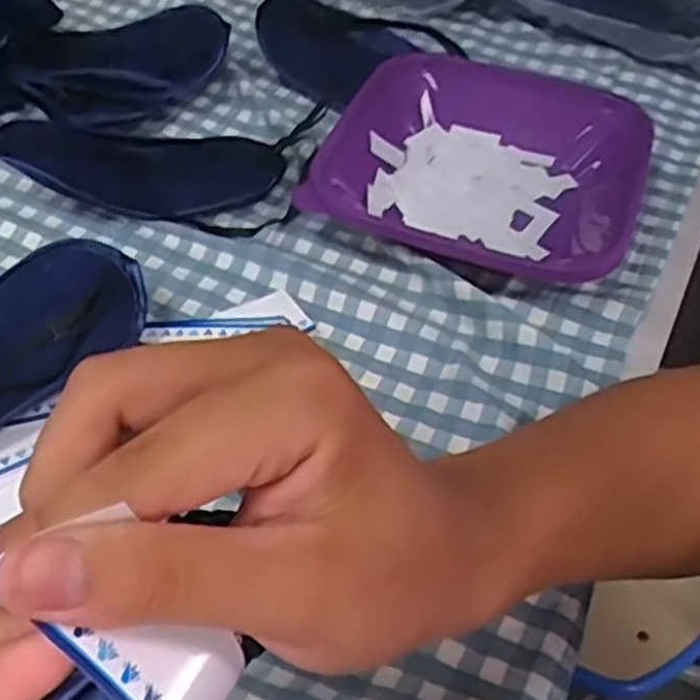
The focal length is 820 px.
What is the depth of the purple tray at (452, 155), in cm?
49.0
